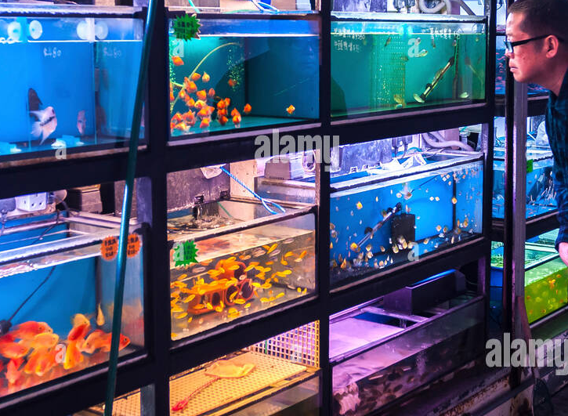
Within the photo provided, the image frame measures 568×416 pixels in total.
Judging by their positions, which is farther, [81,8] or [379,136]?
[379,136]

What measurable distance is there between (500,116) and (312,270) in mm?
1539

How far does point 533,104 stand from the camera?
4.47m

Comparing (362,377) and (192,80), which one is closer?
(192,80)

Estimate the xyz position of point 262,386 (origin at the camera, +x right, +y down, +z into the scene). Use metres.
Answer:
(-0.08, 0.63, 3.12)

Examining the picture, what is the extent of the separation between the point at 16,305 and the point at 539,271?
3.25 metres

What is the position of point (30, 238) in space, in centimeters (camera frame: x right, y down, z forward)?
(-76, 9, 265)

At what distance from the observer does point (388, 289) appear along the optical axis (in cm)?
358

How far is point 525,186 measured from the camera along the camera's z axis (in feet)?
14.0

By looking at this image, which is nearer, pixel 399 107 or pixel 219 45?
pixel 219 45

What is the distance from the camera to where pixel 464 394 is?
153 inches

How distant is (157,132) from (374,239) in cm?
139

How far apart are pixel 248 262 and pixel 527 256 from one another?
2564 millimetres

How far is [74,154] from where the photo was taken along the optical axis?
2.32 m

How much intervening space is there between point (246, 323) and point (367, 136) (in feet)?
3.05

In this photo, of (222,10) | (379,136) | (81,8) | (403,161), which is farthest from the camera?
(403,161)

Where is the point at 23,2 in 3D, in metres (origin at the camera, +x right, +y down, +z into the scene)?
(-0.73, -0.58, 2.47)

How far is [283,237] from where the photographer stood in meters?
3.10

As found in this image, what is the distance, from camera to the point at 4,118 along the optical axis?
7.43 ft

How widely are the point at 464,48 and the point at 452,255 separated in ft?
3.17

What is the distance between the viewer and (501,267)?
437 centimetres

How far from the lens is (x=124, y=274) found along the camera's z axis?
94.6 inches

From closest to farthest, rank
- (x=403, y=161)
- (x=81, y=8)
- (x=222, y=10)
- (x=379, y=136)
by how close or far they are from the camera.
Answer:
(x=81, y=8), (x=222, y=10), (x=379, y=136), (x=403, y=161)
